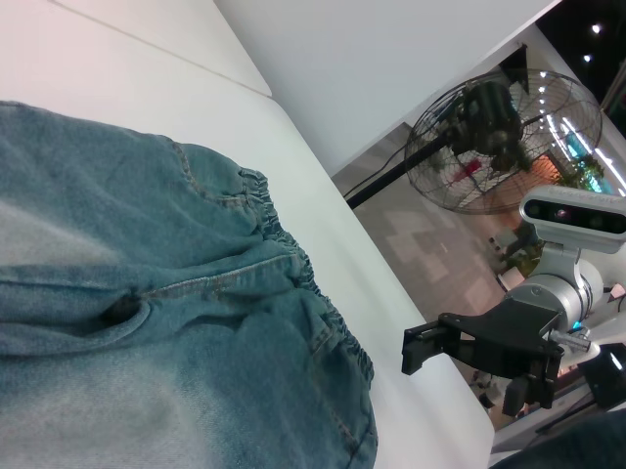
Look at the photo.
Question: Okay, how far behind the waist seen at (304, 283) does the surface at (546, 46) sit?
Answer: 5.975m

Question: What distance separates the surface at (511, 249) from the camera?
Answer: 6.765m

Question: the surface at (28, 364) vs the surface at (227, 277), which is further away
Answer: the surface at (227, 277)

